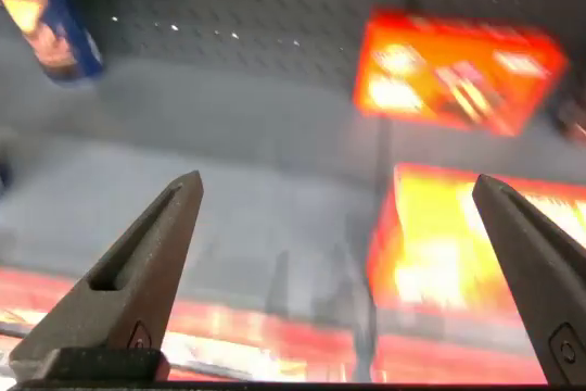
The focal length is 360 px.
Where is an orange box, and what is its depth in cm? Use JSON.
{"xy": [458, 74], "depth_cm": 36.8}
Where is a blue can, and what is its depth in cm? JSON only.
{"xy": [46, 17], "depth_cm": 35.2}
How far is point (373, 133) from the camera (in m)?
0.407
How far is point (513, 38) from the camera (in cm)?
35.4
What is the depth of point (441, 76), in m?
0.372
